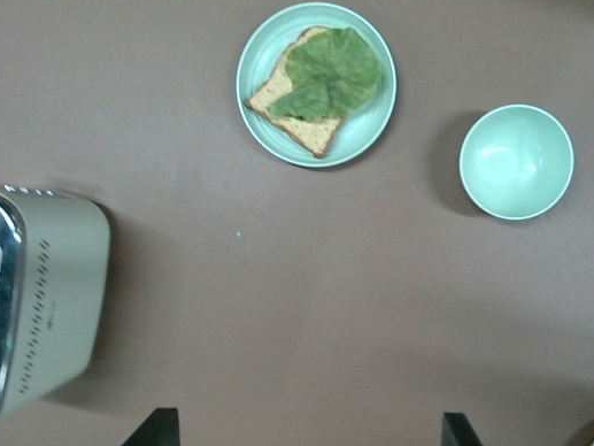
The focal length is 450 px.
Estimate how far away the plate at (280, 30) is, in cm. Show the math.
Real size ≈ 19.9 cm
Edge pixels: (237, 85), (395, 85)
Size in pixels = 395 − 237 = 158 px
Depth = focal length × real size / size in pixels = 450 × 19.9 / 158 = 56.7 cm
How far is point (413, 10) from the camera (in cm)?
56.3
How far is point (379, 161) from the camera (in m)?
0.58
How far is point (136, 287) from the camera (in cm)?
60.4
